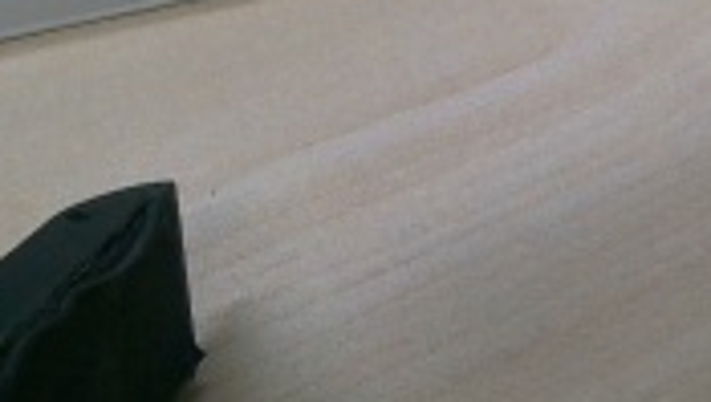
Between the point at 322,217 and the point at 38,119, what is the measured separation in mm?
42

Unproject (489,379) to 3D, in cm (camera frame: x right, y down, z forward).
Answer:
(1.6, 2.1, 10.1)

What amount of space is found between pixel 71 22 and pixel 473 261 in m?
0.067

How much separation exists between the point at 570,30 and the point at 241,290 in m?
0.057

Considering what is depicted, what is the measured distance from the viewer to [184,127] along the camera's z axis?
12.2 centimetres

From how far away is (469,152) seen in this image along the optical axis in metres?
0.115

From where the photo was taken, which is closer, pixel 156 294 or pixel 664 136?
pixel 156 294

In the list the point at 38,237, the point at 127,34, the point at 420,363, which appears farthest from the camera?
the point at 127,34

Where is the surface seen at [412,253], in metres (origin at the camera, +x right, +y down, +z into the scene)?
(0.007, 0.007, 0.109)

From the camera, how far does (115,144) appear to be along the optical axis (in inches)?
4.79

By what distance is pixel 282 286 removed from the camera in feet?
0.359

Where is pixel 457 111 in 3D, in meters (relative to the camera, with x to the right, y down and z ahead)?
(0.014, -0.012, 0.118)

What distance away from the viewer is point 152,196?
0.089 metres

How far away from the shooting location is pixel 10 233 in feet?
0.385

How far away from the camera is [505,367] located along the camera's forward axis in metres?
0.101

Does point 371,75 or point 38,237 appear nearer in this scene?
point 38,237

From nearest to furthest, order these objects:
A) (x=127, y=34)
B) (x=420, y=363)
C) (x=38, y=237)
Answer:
1. (x=38, y=237)
2. (x=420, y=363)
3. (x=127, y=34)

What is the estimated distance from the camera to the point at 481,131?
0.381 feet

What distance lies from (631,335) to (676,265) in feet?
0.035

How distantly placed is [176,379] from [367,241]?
0.091 feet

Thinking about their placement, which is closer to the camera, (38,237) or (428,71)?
(38,237)

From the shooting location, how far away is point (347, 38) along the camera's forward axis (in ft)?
0.411
